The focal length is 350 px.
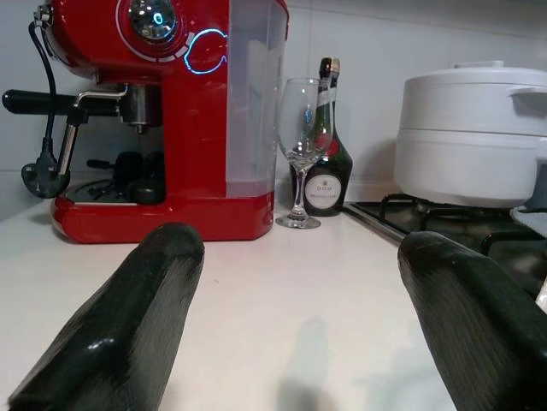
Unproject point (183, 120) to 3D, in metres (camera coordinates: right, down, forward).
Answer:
(-0.098, -0.089, 0.367)

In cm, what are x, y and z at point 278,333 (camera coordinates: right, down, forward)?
(0.1, 8.3, 22.5)

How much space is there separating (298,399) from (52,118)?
42.0cm

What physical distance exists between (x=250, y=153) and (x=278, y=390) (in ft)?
0.89

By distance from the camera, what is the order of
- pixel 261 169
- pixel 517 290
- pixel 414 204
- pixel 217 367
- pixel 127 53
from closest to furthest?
pixel 517 290, pixel 217 367, pixel 127 53, pixel 261 169, pixel 414 204

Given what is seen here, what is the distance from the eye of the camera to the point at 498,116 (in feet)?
1.38

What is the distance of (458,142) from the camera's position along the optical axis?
0.44m

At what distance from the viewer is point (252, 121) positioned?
0.40m

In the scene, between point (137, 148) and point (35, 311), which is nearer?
point (35, 311)

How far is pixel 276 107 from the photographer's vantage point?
43.5 centimetres

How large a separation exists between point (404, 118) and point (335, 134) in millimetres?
104

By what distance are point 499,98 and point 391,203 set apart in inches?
7.98

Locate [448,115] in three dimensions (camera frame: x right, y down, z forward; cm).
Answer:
(22.0, -11.4, 44.2)

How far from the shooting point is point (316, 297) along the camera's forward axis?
0.28 meters

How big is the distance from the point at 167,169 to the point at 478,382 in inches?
14.14

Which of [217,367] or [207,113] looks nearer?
[217,367]

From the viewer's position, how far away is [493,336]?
0.202 feet

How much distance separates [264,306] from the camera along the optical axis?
258mm

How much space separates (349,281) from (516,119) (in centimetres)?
30.3

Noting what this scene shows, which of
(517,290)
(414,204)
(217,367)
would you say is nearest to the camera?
(517,290)

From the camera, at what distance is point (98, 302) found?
63 millimetres

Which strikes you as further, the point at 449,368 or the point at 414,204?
the point at 414,204

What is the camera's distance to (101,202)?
38.2 cm
